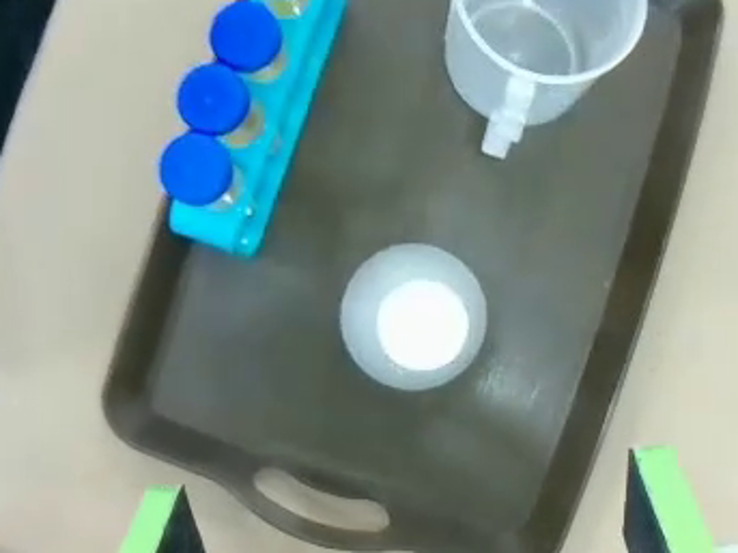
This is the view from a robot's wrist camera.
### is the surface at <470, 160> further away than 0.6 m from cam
no

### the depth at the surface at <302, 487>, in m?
0.47 m from the camera.

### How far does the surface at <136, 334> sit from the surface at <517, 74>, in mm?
Just about 262 mm.

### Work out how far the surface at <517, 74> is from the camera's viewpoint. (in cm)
It's roughly 35 cm from the lens.

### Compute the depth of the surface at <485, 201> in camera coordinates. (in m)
I'd estimate 0.46 m.

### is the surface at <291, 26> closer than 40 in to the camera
yes

